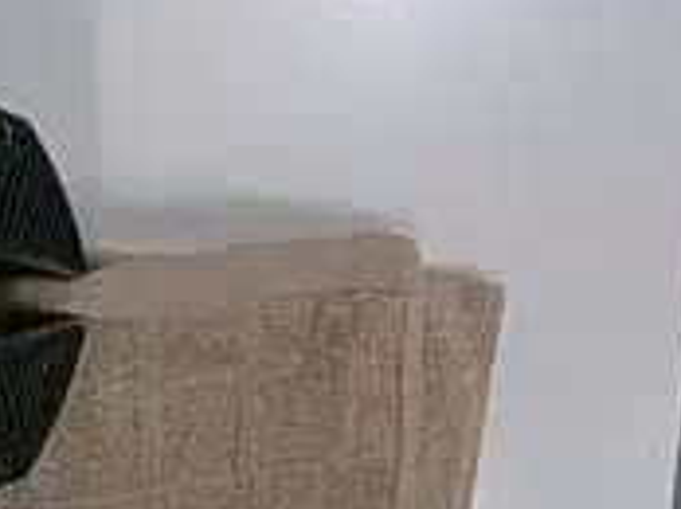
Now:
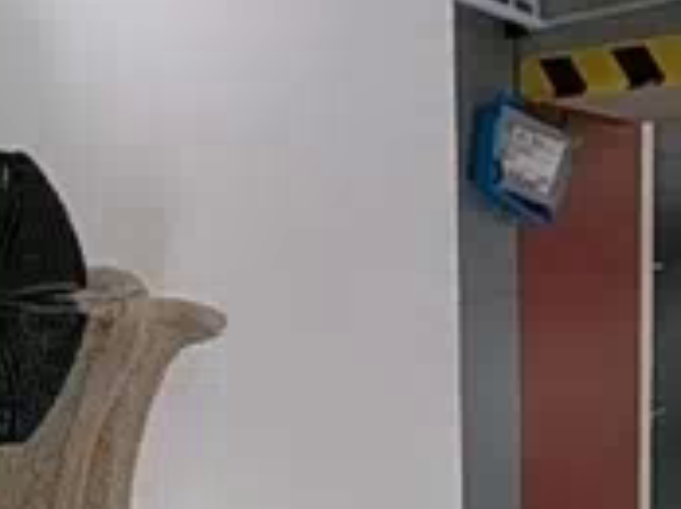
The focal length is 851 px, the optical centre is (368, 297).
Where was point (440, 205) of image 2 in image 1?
out of view
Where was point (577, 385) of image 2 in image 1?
out of view
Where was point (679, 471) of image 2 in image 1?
out of view
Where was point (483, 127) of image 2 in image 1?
out of view
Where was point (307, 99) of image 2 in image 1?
out of view
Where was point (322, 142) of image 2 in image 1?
[549, 49]
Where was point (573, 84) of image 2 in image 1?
out of view
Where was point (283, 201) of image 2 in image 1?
[493, 114]
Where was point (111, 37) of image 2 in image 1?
out of view
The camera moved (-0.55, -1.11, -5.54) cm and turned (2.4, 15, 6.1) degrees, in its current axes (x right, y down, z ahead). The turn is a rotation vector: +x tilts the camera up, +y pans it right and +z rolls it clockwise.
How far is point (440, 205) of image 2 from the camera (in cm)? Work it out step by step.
Match in image 1: out of view, so can't triangulate
Estimated depth ~ 43.6 cm
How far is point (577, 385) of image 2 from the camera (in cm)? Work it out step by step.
Match in image 1: out of view, so can't triangulate
Estimated depth ~ 245.2 cm
